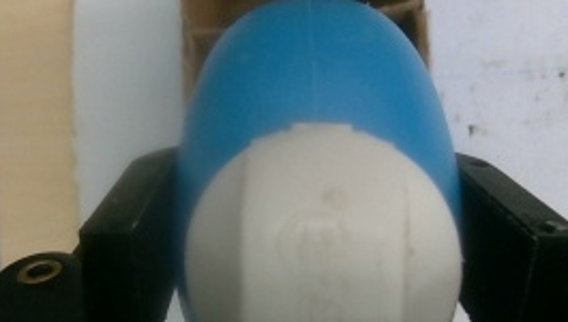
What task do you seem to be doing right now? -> I seem to be gripping or picking up an object between my fingers.
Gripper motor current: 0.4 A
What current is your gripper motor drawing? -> My gripper motor is drawing 0.4 A.
Please report the distance between the lens and pixel (564, 164). -> 34.8cm
Find the depth of pixel (9, 123). -> 38.6cm
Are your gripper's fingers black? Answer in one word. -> Yes
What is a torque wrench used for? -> Tightening bolts to a set torque
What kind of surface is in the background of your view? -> A pale, whitish surface with dark specks
What's the camera depth reading for the blue bottle @ (311, 112)? -> 7.3cm
Does pixel (11, 217) sit beyond the 90cm mark from the camera? (yes/no) -> no
